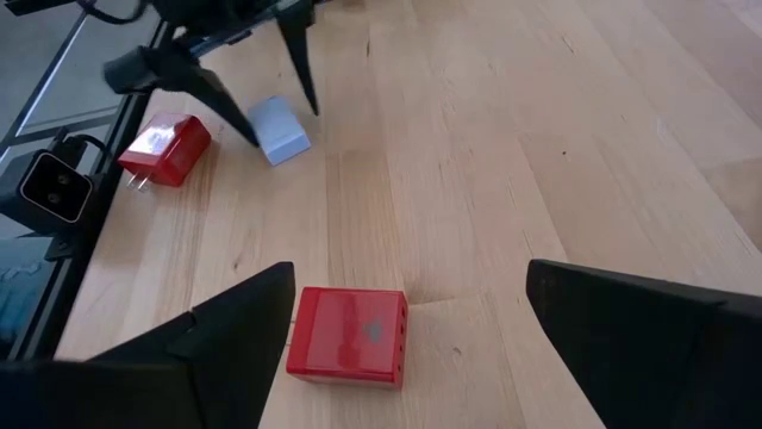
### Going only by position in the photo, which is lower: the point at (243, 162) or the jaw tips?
The jaw tips.

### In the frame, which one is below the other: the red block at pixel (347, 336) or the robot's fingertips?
The red block at pixel (347, 336).

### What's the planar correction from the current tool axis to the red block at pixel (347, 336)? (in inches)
Left: 1 in, down: 3 in.

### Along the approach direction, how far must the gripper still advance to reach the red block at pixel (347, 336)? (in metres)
0.06 m.

